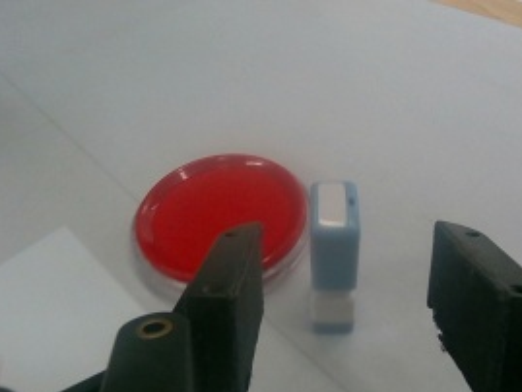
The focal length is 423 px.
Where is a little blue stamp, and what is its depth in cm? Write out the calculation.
Location: (334, 255)
Edge pixels: (311, 256), (358, 256)
Span in the image = 358 - 311 = 47 px
Real span ≈ 1.5 cm
Depth = focal length · real span / span in the image = 423 · 1.5 / 47 = 13.5 cm
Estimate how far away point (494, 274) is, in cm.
7.7
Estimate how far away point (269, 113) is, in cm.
25.9
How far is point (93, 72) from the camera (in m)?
0.300
